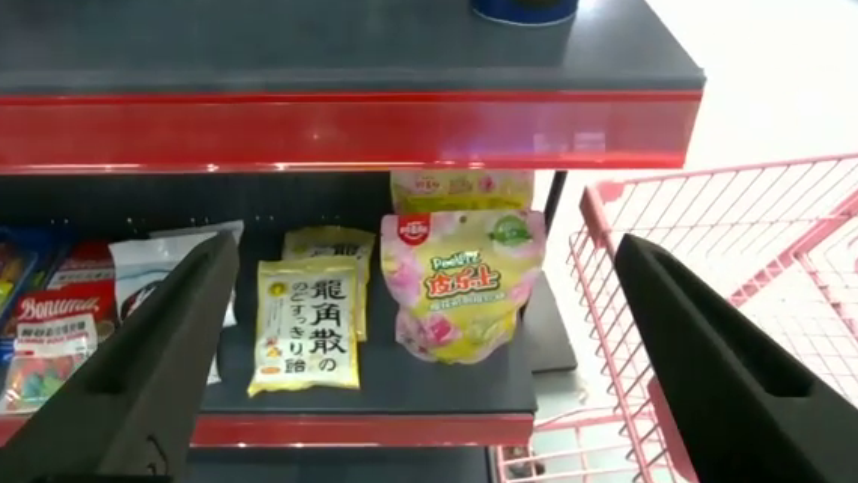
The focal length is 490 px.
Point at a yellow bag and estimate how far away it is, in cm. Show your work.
Location: (306, 351)
Endpoints: (256, 327), (354, 325)
Size in the image = √((354 − 256)² + (327 − 325)²) = 98 px
True size ≈ 12.6 cm
Distance = focal length × true size ÷ size in the image = 490 × 12.6 ÷ 98 = 63.0 cm
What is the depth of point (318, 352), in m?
0.608
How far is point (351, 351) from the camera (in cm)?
61.2
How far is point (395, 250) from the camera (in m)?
0.522
